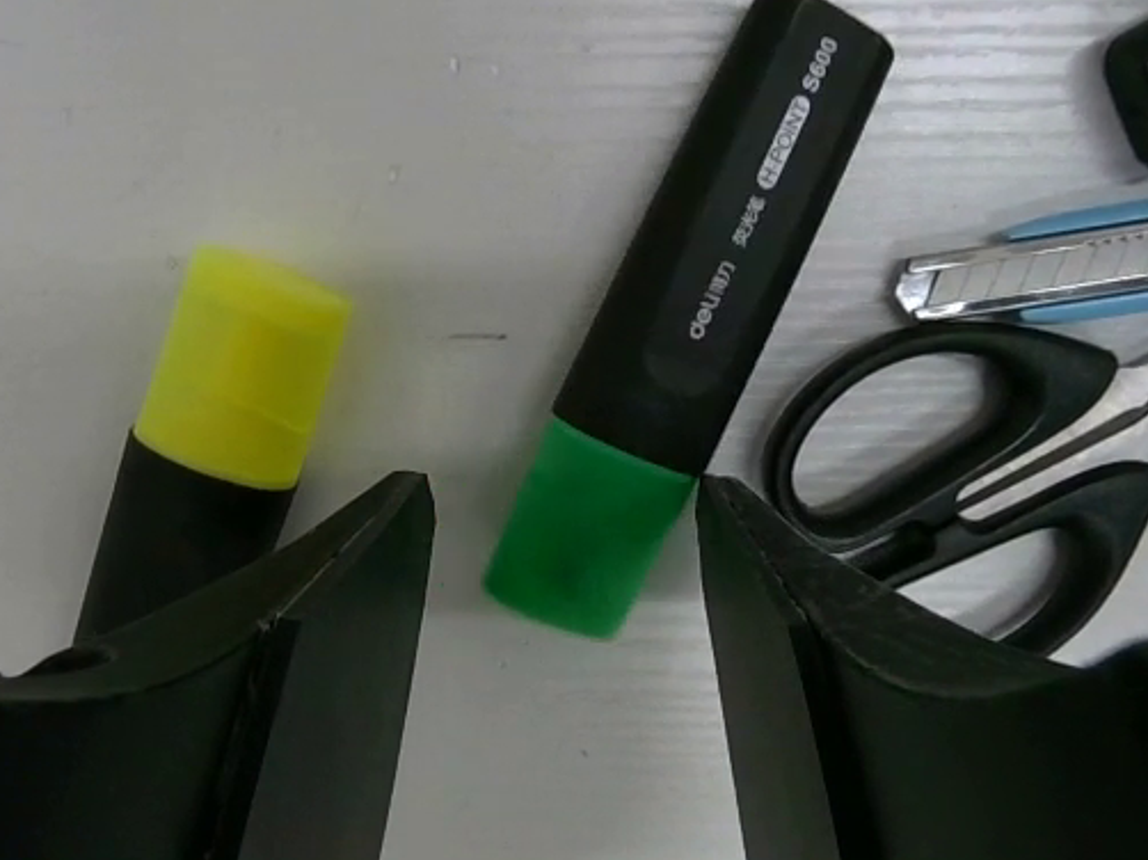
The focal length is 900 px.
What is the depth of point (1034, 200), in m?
0.147
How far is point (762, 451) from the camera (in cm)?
15.2
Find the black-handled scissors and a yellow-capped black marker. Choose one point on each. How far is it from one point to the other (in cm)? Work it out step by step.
Black-handled scissors: pixel (1059, 451), depth ≈ 15.1 cm
Yellow-capped black marker: pixel (216, 449), depth ≈ 13.8 cm
Offset in the image plane ≈ 13.7 cm
Depth offset = 15.1 − 13.8 = 1.3 cm
Straight-line distance = √(offset in the image plane² + depth offset²) = √(13.7² + 1.3²) = 13.8 cm
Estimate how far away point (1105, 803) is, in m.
0.038
